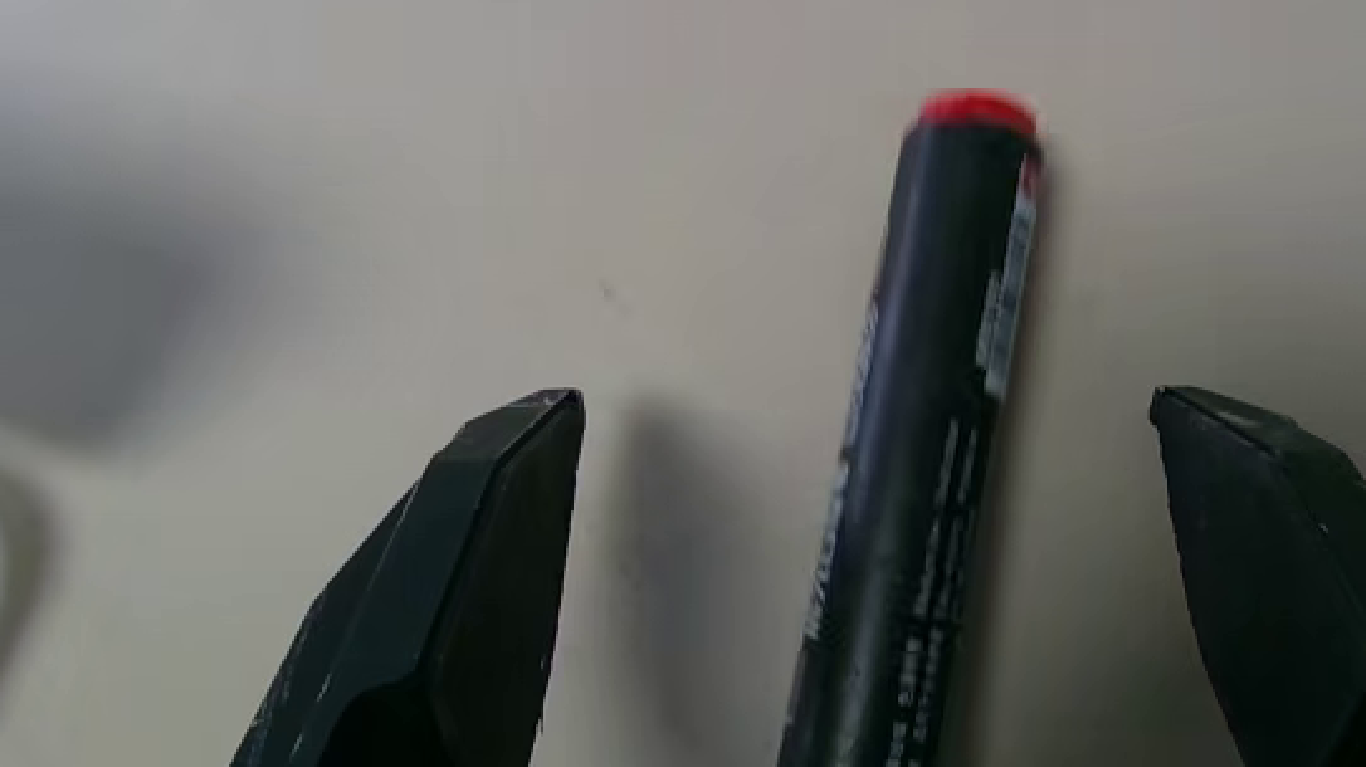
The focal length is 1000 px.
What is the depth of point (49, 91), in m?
0.158
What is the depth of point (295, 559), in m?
0.130
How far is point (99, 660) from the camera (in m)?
0.131
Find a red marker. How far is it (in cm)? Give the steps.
Position in the image: (921, 448)
Opposite edges: (839, 471), (982, 498)
Apparent size = √((982 - 839)² + (498 - 471)²) = 146 px
Real size ≈ 1.7 cm
Depth = focal length × real size / apparent size = 1000 × 1.7 / 146 = 11.6 cm
